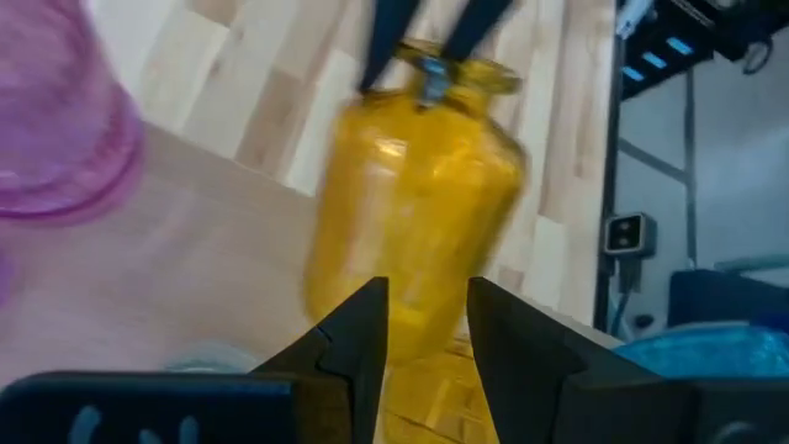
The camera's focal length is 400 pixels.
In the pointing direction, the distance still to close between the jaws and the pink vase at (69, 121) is 0.010 metres.
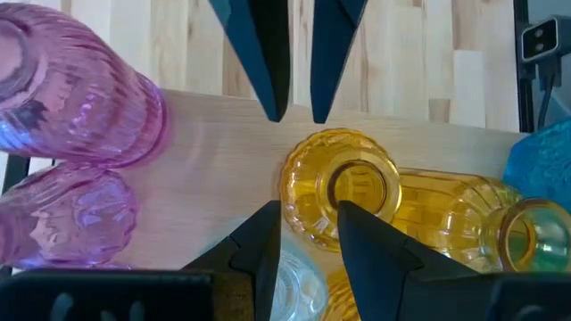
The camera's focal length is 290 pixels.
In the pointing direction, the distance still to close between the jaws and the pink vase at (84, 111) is 0.017 metres.
